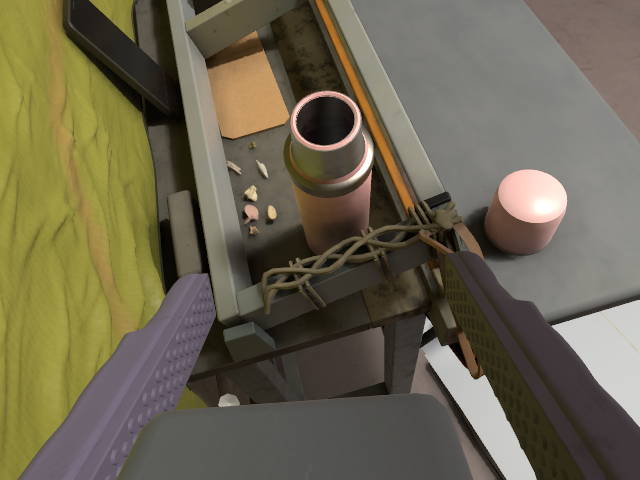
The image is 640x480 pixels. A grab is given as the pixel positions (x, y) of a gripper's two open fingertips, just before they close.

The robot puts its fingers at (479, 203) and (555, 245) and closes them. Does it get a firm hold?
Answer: Yes

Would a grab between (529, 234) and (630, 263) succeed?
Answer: No

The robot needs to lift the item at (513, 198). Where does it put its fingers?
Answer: [[480, 197], [570, 231]]

